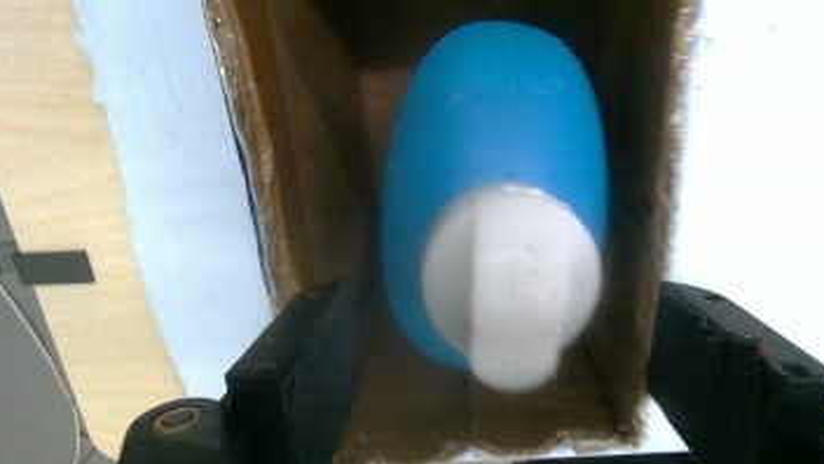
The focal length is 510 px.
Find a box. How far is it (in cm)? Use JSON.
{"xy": [317, 57], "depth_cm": 17.4}
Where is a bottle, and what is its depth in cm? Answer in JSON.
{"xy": [476, 310], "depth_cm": 9.0}
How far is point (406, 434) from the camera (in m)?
0.149
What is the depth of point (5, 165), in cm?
28.9
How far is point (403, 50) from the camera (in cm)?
25.7
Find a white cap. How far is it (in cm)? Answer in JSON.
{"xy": [511, 261], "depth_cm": 8.7}
